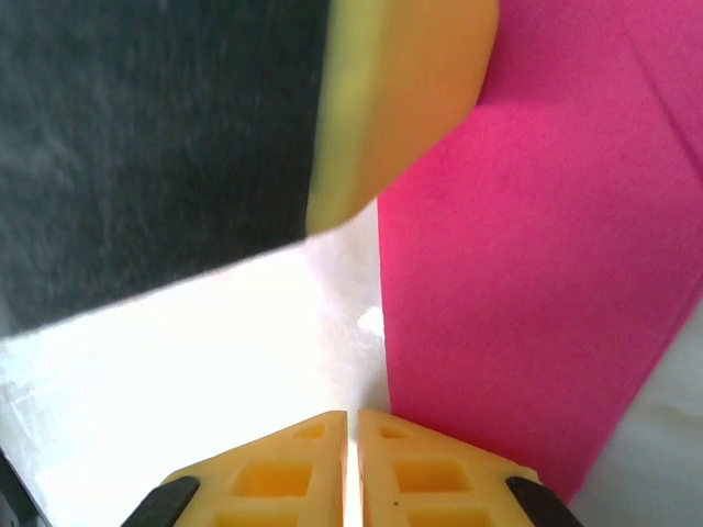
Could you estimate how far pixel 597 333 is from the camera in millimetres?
62

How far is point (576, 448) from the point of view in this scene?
6.7cm

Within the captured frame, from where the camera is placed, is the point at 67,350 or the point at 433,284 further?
the point at 67,350

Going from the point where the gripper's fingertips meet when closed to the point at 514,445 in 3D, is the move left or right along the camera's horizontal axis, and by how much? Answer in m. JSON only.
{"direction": "right", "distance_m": 0.027}

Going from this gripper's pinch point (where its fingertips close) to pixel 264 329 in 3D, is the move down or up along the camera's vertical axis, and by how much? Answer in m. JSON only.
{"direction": "up", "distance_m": 0.020}

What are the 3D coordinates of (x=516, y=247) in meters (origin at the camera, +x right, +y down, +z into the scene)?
(0.025, -0.003, 0.067)

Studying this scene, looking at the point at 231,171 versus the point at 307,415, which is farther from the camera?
the point at 307,415

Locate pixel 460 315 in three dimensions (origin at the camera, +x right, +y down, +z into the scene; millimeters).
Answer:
(19, 8, 74)

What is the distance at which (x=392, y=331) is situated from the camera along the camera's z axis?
0.084 metres

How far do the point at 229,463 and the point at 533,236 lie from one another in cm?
5.9

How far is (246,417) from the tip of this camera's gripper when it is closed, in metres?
0.039

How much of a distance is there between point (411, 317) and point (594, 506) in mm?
41

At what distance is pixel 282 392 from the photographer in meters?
0.107

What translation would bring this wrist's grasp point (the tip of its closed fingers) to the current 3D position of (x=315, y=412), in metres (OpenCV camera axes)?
(-0.009, -0.002, 0.008)

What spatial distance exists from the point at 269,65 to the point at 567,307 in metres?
0.055

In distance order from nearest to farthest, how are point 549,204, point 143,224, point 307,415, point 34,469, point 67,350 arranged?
point 143,224 < point 549,204 < point 307,415 < point 67,350 < point 34,469

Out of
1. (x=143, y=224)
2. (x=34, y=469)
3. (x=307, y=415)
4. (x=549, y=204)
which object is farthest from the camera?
(x=34, y=469)

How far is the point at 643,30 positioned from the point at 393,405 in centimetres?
7.2

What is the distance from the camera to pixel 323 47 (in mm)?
29

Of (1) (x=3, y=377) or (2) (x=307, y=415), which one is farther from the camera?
(1) (x=3, y=377)

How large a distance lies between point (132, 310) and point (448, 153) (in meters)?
0.121

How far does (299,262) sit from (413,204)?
3.1cm

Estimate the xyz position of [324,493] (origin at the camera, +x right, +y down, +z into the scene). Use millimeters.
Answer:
(-4, 32, 60)

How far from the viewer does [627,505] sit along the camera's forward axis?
0.212 ft

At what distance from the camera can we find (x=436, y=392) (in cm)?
8.0

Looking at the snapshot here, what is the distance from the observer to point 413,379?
0.271 ft

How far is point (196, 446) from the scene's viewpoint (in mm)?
136
